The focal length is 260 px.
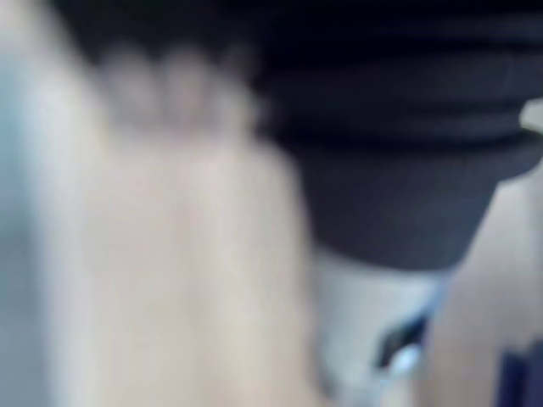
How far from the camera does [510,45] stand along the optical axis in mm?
94

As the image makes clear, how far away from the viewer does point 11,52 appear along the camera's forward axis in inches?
12.81

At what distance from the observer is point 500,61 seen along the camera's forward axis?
97 mm

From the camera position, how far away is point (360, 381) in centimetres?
19.9

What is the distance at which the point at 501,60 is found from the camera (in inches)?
3.80

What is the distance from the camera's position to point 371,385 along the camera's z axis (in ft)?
0.656

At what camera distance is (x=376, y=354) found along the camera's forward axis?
18.1 cm

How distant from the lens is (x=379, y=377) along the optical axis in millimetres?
195

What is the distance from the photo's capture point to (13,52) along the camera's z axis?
32.6 centimetres
